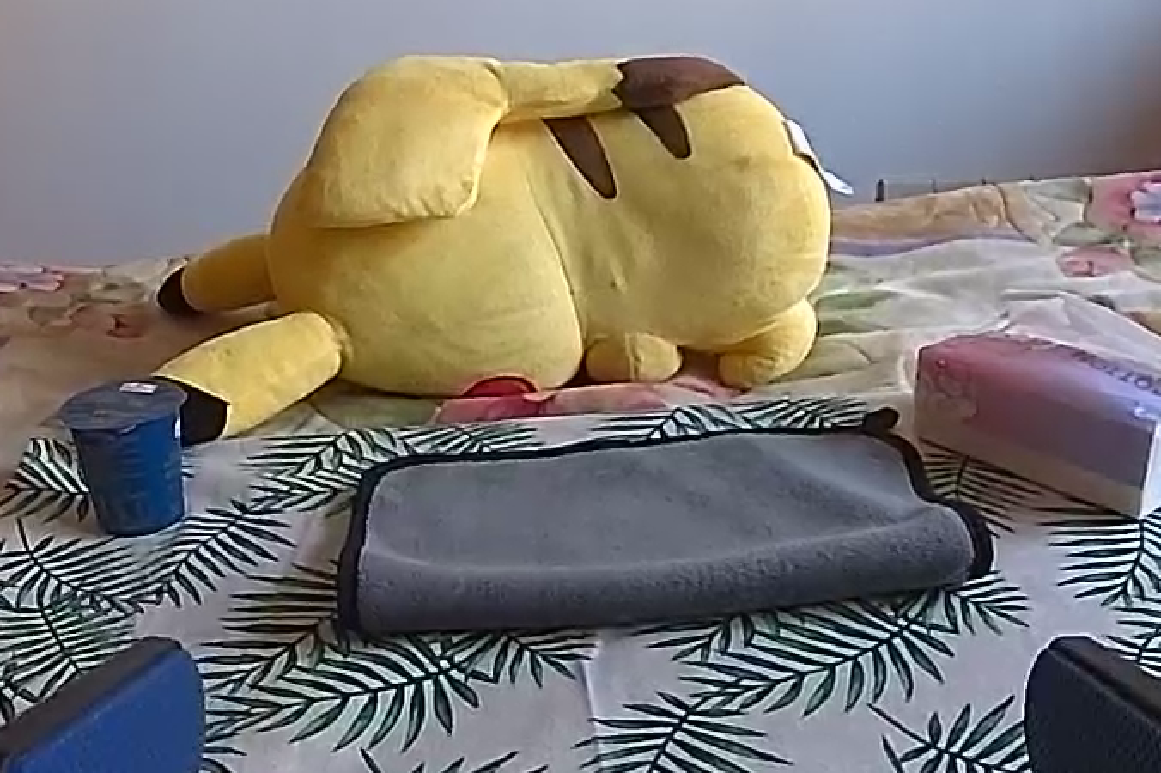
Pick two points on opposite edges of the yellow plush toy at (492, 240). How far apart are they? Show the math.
Real size ≈ 21.8 cm
Endpoints: (475, 59), (505, 376)
Size in the image = √((505 − 475)² + (376 − 59)²) = 318 px
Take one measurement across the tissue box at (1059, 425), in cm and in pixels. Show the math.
Real size ≈ 7.7 cm
Endpoints: (1045, 485), (1078, 348)
Size in the image = √((1078 − 1045)² + (485 − 348)²) = 141 px
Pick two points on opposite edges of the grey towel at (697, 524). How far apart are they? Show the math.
Real size ≈ 29.6 cm
Endpoints: (344, 559), (945, 501)
Size in the image = √((945 − 344)² + (559 − 501)²) = 604 px
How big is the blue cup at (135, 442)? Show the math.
Real size ≈ 8.0 cm
Endpoints: (116, 383), (164, 527)
Size in the image = √((164 − 116)² + (527 − 383)²) = 152 px
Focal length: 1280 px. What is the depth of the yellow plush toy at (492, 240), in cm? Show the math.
Distance = focal length × real size / size in the image = 1280 × 21.8 / 318 = 87.7 cm
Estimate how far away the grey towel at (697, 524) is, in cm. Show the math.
Distance = focal length × real size / size in the image = 1280 × 29.6 / 604 = 62.7 cm
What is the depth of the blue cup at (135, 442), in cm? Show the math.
Distance = focal length × real size / size in the image = 1280 × 8.0 / 152 = 67.4 cm
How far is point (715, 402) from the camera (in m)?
0.855
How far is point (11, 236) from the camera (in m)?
1.864
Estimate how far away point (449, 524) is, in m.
0.630
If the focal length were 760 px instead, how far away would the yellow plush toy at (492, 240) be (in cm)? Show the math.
Distance = focal length × real size / size in the image = 760 × 21.8 / 318 = 52.1 cm
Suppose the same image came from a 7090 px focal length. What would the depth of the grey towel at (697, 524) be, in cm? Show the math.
Distance = focal length × real size / size in the image = 7090 × 29.6 / 604 = 347.5 cm
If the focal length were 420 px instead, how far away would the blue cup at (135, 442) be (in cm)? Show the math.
Distance = focal length × real size / size in the image = 420 × 8.0 / 152 = 22.1 cm
